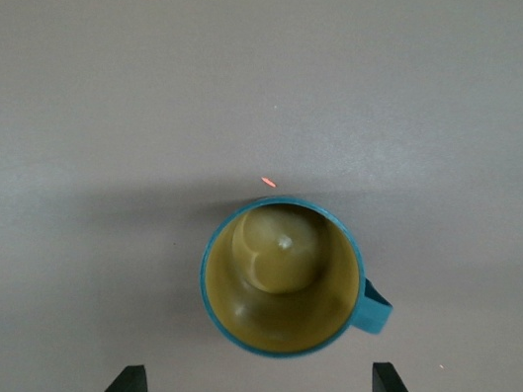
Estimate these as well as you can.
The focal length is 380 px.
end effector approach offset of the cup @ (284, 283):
13 centimetres
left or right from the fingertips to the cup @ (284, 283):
Right
